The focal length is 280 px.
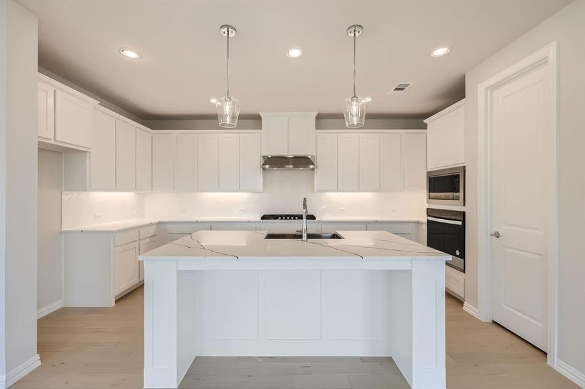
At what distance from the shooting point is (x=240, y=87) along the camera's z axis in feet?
11.4

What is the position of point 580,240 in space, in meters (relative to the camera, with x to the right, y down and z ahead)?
(1.99, 0.32, 1.92)

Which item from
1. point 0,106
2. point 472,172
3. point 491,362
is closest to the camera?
point 0,106

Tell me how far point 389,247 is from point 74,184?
11.5 feet

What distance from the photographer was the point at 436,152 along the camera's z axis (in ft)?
12.0

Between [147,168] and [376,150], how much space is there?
12.5ft

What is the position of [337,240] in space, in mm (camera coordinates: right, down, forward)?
(381, 389, 2359)

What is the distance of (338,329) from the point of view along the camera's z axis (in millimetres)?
2207

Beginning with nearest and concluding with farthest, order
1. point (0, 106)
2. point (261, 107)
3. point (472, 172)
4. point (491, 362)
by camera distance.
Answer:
point (0, 106)
point (491, 362)
point (472, 172)
point (261, 107)

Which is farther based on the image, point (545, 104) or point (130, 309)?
point (130, 309)

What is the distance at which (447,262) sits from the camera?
3416 millimetres

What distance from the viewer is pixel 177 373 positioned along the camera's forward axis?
187 centimetres

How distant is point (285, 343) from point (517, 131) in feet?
8.97

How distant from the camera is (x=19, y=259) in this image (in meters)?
1.96

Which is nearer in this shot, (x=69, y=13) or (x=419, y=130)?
(x=69, y=13)

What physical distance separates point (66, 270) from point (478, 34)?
4845 millimetres

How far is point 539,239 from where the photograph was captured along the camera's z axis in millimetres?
2275

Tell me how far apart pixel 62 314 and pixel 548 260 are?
15.3ft

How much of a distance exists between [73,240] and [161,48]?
7.86 feet

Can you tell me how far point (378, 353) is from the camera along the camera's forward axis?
7.26ft

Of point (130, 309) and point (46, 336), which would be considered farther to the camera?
point (130, 309)

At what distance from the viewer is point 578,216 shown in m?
1.93

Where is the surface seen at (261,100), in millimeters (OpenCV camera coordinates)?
(-446, -1342, 3967)
